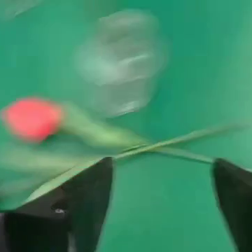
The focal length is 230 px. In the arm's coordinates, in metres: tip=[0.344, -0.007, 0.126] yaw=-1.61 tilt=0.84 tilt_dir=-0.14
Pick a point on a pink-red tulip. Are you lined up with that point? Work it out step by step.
Pink-red tulip: pixel (30, 117)
Spot straight below the gripper: (137, 209)
Error right in the picture ≈ -0.112 m
Error up in the picture ≈ 0.082 m
Picture right, in the arm's axes = (cos(yaw), sin(yaw)) = (cos(-1.61), sin(-1.61)) = (-0.039, -0.999)
Picture up, in the arm's axes = (-sin(yaw), cos(yaw)) = (0.999, -0.039)
Move = error right × picture right + error up × picture up = -0.112 × (-0.039, -0.999) + 0.082 × (0.999, -0.039) = (0.086, 0.109) m
Goal = tip + move = (0.344, -0.007) + (0.086, 0.109) = (0.430, 0.102) m
Length of the move = √(0.086² + 0.109²) = 0.139 m
Lined up (within 0.02 m)? 0.139 ≥ 0.02, so no
